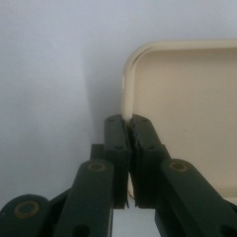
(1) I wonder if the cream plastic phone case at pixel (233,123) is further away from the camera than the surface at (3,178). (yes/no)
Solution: No
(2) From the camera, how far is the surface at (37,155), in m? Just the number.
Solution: 0.125
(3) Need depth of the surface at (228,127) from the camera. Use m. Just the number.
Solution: 0.098
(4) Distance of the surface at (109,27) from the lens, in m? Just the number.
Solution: 0.132
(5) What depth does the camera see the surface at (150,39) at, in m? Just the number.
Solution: 0.140
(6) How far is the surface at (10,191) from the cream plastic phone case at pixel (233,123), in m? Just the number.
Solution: 0.124
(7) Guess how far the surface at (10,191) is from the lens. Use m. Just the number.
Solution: 0.122
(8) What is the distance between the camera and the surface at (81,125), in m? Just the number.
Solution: 0.132
